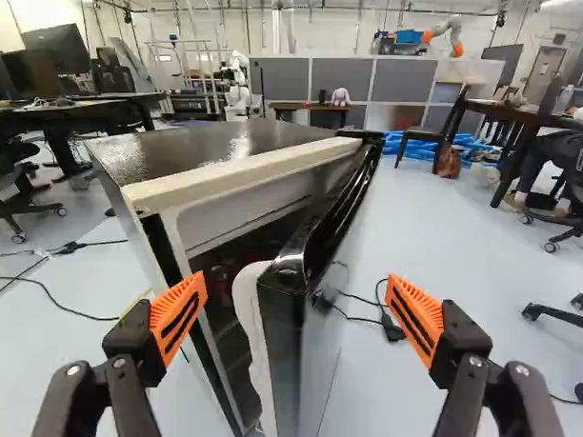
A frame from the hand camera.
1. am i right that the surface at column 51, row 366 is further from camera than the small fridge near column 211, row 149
yep
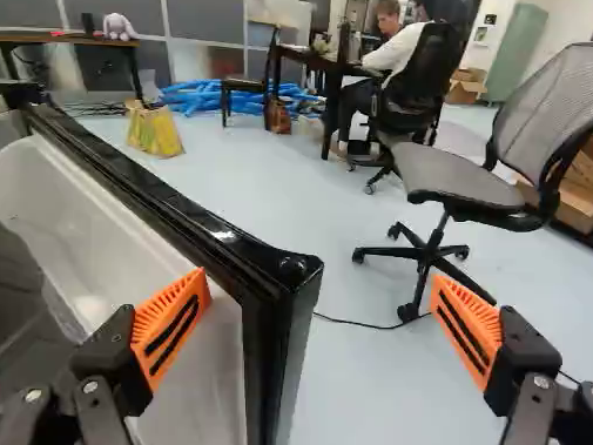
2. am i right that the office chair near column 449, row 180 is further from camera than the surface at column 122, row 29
nope
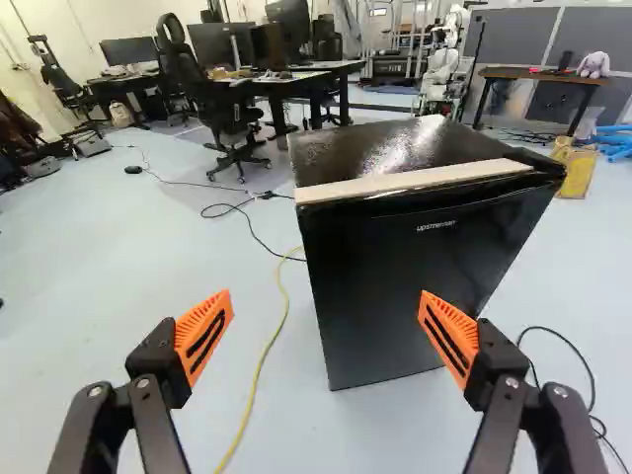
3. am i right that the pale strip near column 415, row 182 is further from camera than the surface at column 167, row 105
nope
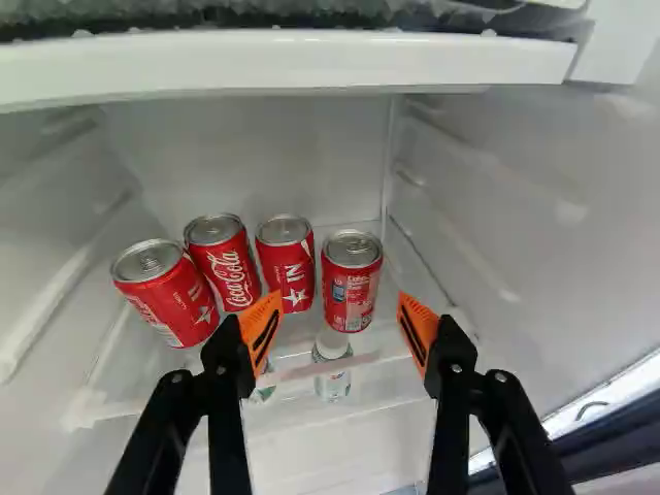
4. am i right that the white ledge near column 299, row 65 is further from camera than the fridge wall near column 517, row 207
nope
